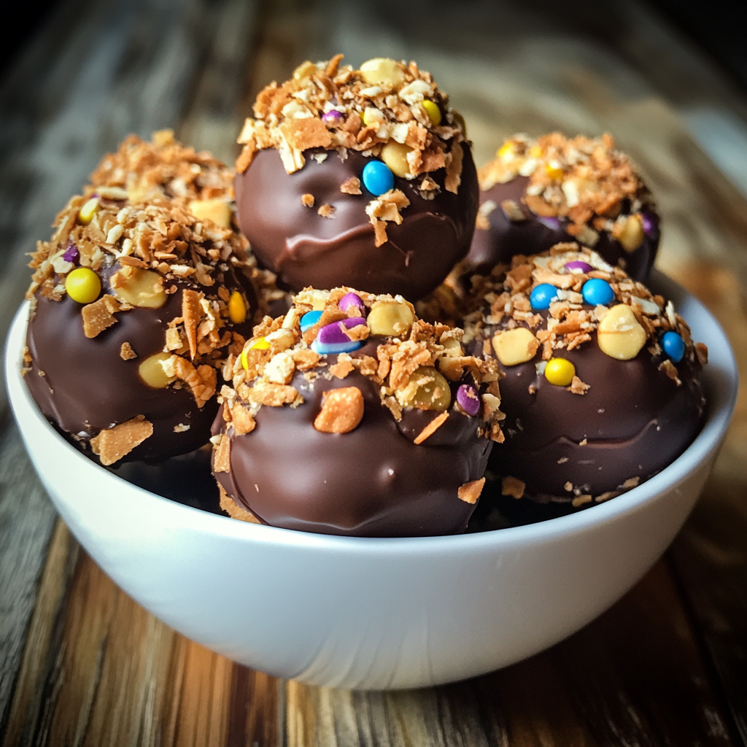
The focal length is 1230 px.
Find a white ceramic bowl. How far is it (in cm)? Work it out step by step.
Location: (377, 580)
Edge pixels: (100, 564), (664, 548)
Apparent span = sqrt((664 - 100)**2 + (564 - 548)**2) = 564 px
Physical span ~ 9.4 cm
Depth = focal length * physical span / apparent span = 1230 * 9.4 / 564 = 20.5 cm
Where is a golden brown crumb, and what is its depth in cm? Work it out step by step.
Location: (121, 439)
Edge pixels: (95, 454), (151, 423)
Apparent span = sqrt((151 - 95)**2 + (454 - 423)**2) = 64 px
Physical span ~ 1.1 cm
Depth = focal length * physical span / apparent span = 1230 * 1.1 / 64 = 21.1 cm
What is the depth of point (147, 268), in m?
0.219
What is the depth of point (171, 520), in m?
0.198
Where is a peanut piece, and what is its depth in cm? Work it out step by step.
Location: (621, 334)
Edge pixels: (616, 306), (625, 360)
Apparent span = sqrt((625 - 616)**2 + (360 - 306)**2) = 55 px
Physical span ~ 1.0 cm
Depth = focal length * physical span / apparent span = 1230 * 1.0 / 55 = 22.4 cm
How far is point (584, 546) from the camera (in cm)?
20.4
